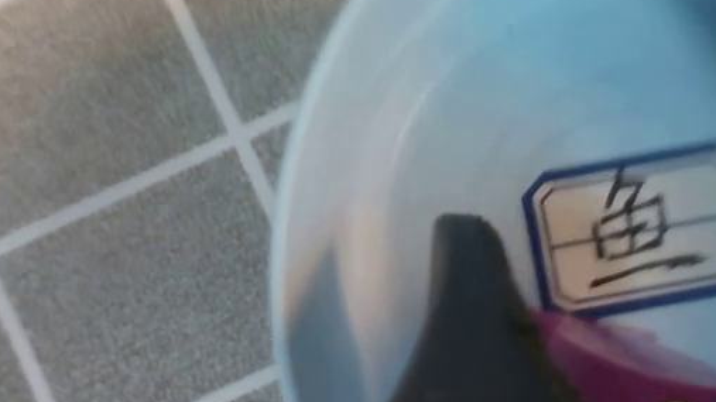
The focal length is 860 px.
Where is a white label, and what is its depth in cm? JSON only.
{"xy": [644, 226], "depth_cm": 14.4}
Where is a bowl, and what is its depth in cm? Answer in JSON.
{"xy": [439, 35], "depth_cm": 13.6}
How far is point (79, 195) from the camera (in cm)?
14.6
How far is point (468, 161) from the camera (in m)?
0.144
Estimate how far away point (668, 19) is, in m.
0.145
